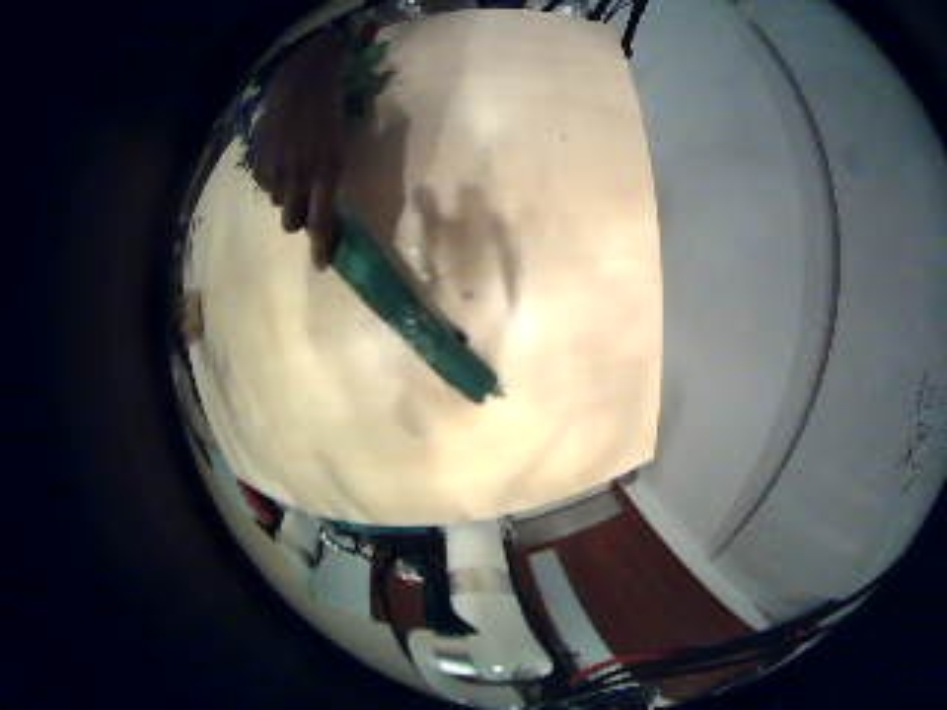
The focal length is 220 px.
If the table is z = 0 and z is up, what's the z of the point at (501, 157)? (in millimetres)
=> 0mm.
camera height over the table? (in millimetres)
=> 245mm.
